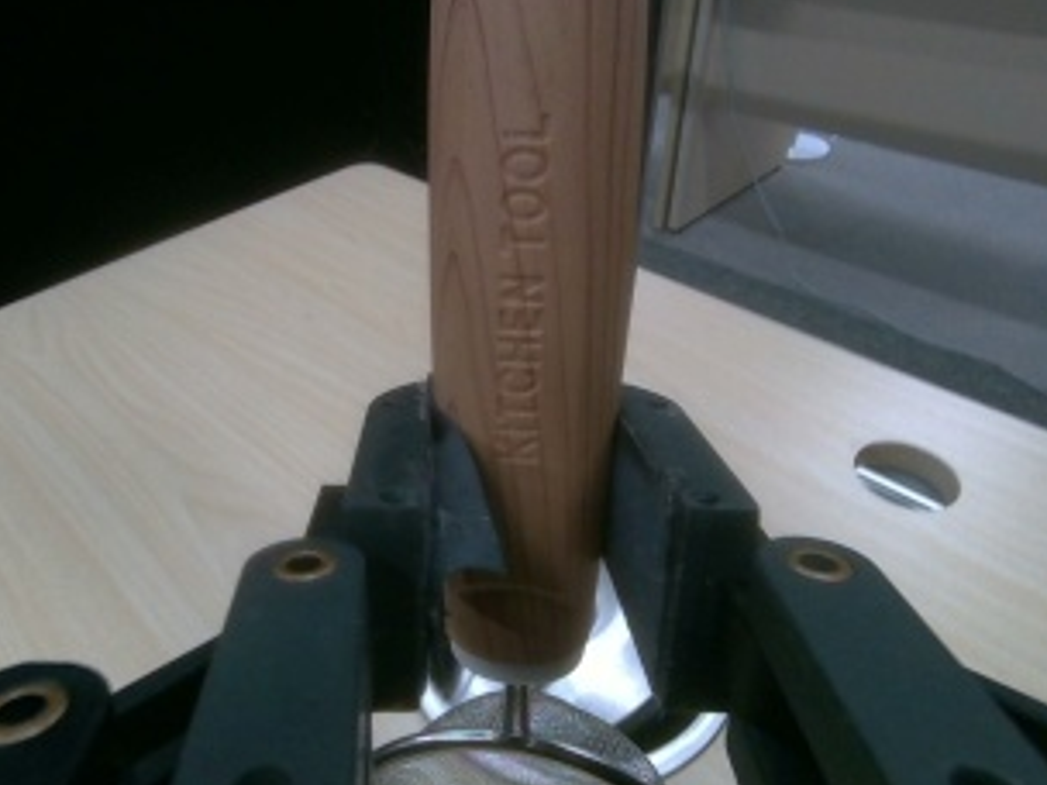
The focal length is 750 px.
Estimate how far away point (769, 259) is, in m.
2.11
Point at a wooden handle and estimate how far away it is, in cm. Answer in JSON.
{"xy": [542, 39], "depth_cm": 7.5}
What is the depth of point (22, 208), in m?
0.94
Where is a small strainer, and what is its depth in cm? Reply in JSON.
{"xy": [514, 748], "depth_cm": 8.4}
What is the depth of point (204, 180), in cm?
112.6
